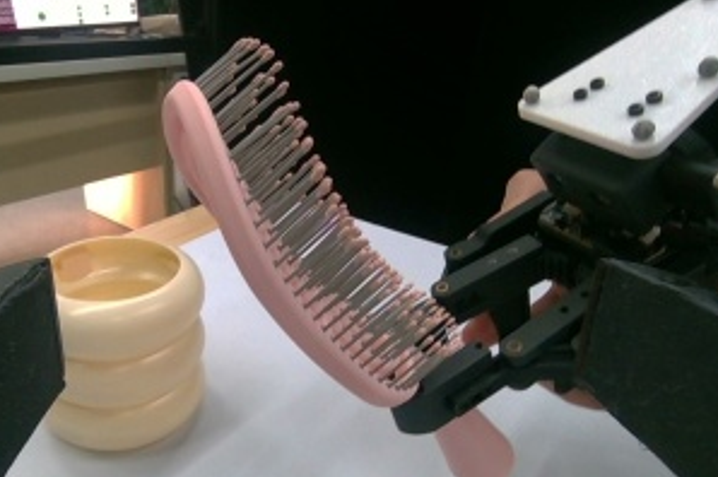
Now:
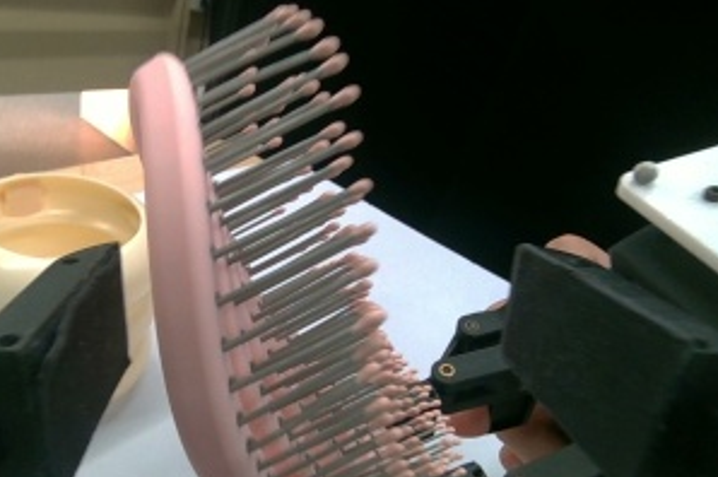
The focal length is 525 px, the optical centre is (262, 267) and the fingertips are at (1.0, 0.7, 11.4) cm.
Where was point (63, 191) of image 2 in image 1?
[108, 252]
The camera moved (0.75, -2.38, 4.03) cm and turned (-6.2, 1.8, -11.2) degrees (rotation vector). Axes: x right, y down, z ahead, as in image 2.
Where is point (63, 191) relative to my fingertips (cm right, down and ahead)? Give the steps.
Same point in image 1: (108, 252)
Lens distortion: small
With the camera's turn undone = (108, 252) rotated by (6.2, -1.8, 11.2) degrees = (100, 163)
Disparity in x = 100 − 63 = 37 px
Pixels from centre = 100 − 262 = -162 px
Depth = (focal length × move right − pixels from centre × move ahead) / disparity = (525 × 0.75 − (-162) × 4.03) / 37 = (393.75 − (-652.86)) / 37 = 1046.61 / 37 = 28.3 cm
Right of the camera = (x − centre x) × depth / focal length = (63 − 262) × 28.3 / 525 = -10.7 cm
Down from the camera = (y − centre y) × depth / focal length = (191 − 267) × 28.3 / 525 = -4.1 cm
Offset = (right, down, depth) − fingertips = (-10.7, -4.1, 28.3) − (1.0, 0.7, 11.4) = (-11.7, -4.8, 16.9) cm
Between the fingers? no
